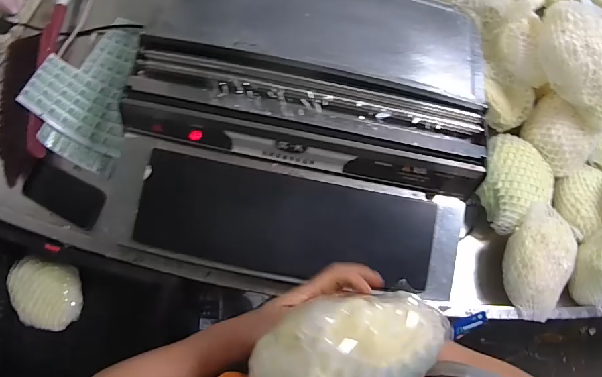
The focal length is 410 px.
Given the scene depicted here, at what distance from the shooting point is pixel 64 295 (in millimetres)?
668

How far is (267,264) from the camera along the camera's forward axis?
531 mm

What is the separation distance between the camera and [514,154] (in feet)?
2.06

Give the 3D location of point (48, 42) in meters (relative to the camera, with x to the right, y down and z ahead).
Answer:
(-0.458, -0.249, 0.609)

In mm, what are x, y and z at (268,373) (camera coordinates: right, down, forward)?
(-23, 139, 287)

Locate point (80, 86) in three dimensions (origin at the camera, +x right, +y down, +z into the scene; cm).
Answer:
(-38.7, -16.9, 63.3)

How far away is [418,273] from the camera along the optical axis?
1.767ft

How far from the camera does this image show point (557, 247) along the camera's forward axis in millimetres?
590

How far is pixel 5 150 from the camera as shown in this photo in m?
0.56

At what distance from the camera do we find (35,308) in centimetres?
64.5

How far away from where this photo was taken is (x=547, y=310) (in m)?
0.61

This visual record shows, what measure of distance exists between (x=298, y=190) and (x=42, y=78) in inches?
18.87

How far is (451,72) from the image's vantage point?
56.0cm
